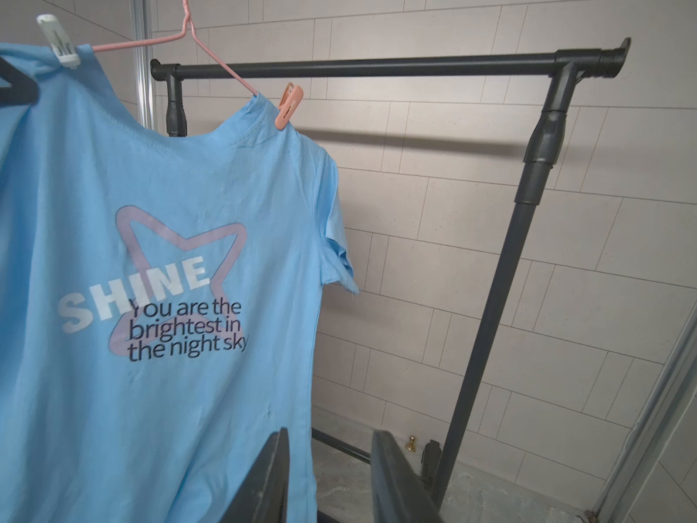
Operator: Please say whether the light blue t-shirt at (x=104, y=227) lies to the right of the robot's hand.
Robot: no
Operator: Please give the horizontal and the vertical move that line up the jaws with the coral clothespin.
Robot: The sideways and vertical offset from the gripper's axis to the coral clothespin is 55 mm to the left and 102 mm up.
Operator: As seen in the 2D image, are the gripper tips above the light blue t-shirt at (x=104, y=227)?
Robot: No.
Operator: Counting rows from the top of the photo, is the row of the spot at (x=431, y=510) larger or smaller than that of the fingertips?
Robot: The row number is larger for the spot at (x=431, y=510).
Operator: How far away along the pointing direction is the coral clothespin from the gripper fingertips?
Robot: The fingertips would draw level with the coral clothespin after a forward move of 373 mm.
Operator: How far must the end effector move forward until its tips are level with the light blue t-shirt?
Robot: In the gripper's forward direction, the gap from the tips to the light blue t-shirt measures 202 mm.
